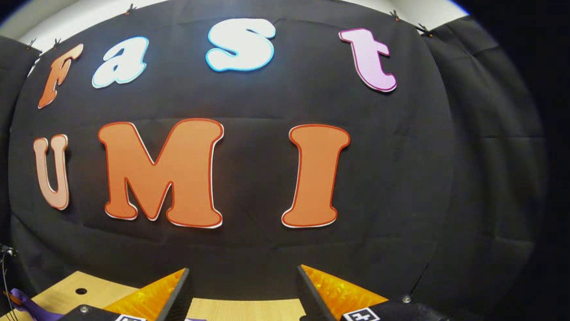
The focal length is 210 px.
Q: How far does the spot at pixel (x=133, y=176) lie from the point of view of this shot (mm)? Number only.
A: 428
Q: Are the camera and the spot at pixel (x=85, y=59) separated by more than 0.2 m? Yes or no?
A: yes
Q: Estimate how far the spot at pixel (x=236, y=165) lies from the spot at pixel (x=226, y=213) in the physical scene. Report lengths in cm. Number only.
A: 14.1
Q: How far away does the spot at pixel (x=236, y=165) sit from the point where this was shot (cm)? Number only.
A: 48.5
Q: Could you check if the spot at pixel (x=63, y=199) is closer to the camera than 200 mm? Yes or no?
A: no
